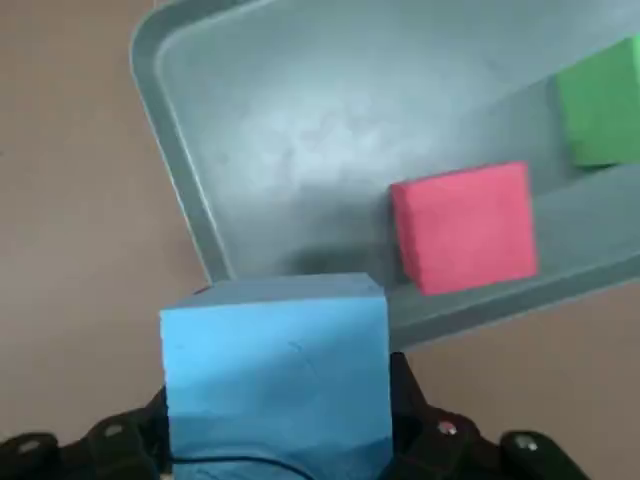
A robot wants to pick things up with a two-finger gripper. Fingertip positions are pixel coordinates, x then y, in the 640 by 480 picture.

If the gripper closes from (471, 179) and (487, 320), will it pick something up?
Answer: No

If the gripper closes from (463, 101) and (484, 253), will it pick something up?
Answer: No

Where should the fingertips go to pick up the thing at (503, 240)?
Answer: [[432, 297], [474, 148]]

